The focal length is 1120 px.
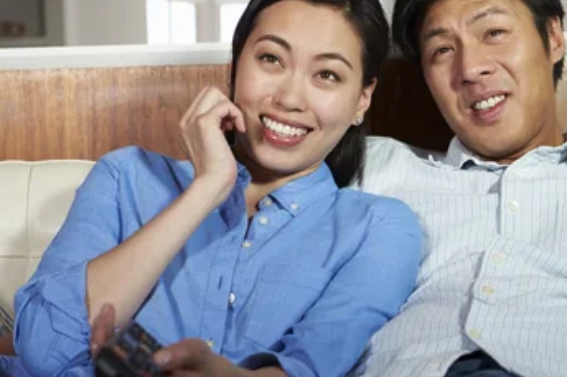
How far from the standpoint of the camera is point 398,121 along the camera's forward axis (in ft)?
6.61

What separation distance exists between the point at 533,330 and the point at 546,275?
0.34 ft

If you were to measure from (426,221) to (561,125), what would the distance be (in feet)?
1.77

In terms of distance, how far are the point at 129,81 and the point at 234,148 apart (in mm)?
502

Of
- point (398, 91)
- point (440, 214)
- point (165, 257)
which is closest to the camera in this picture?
point (165, 257)

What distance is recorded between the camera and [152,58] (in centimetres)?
207

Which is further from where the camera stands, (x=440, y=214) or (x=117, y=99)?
(x=117, y=99)

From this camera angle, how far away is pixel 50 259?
4.69ft

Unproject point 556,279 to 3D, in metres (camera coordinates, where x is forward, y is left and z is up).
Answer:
(1.48, -0.36, -0.12)

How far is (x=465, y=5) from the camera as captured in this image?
1.72m

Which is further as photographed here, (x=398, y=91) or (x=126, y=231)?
(x=398, y=91)

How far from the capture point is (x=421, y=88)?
2.00 meters

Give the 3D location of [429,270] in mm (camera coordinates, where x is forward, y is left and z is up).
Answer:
(1565, -204, -115)

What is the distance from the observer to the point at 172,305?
146 cm

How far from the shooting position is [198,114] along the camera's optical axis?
149cm

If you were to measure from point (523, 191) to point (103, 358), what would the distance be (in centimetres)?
80

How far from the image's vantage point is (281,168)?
1.57m

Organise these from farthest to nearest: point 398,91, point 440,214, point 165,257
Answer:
point 398,91
point 440,214
point 165,257

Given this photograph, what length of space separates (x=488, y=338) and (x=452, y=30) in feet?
1.77

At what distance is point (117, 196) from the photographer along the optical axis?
153 centimetres

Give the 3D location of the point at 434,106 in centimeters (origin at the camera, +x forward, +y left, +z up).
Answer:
(201, -27, 15)

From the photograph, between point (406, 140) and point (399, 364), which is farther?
point (406, 140)

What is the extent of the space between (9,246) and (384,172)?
0.63m
